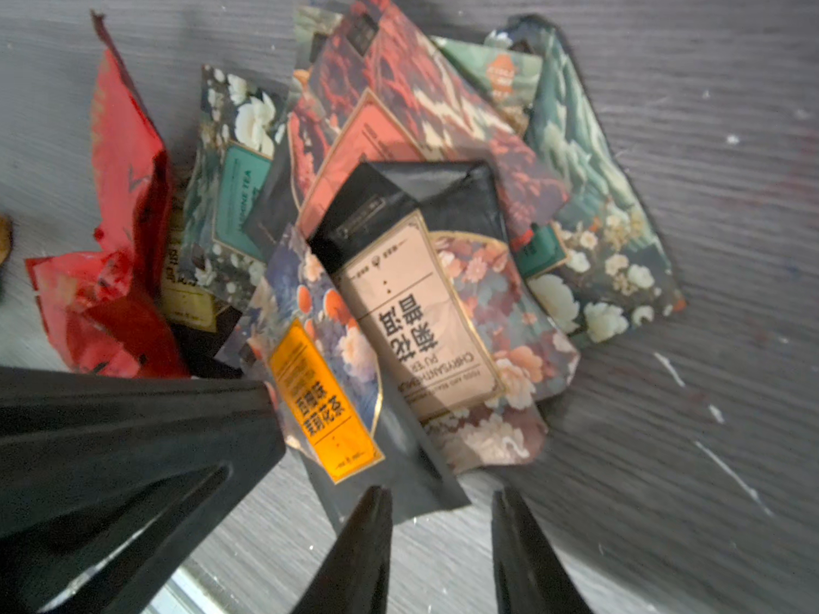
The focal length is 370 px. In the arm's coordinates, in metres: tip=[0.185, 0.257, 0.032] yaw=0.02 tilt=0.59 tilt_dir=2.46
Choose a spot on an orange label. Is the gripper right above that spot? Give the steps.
Orange label: at (312, 394)
Spot straight below the gripper: (455, 501)
Gap right in the image ≈ -0.045 m
Gap up in the image ≈ 0.021 m
Image right, in the arm's axes = (cos(yaw), sin(yaw)) = (cos(0.02), sin(0.02)) = (1.000, 0.020)
Image up, in the arm's axes = (-sin(yaw), cos(yaw)) = (-0.020, 1.000)
Move = gap right × image right + gap up × image up = -0.045 × (1.000, 0.020) + 0.021 × (-0.020, 1.000) = (-0.045, 0.020) m
Target = tip + move = (0.185, 0.257) + (-0.045, 0.020) = (0.140, 0.277) m
Distance to move = √((-0.045)² + 0.020²) = 0.049 m
Lined up (within 0.02 m)? 0.049 ≥ 0.02, so no
